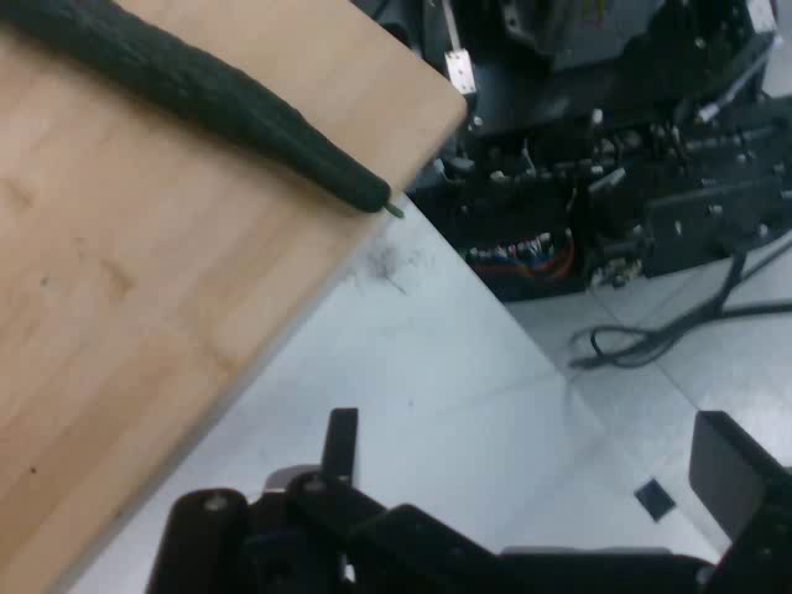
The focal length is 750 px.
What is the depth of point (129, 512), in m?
0.380
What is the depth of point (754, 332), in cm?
113.3
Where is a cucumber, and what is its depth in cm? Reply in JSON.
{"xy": [210, 87], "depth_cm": 36.0}
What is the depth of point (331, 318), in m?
0.399
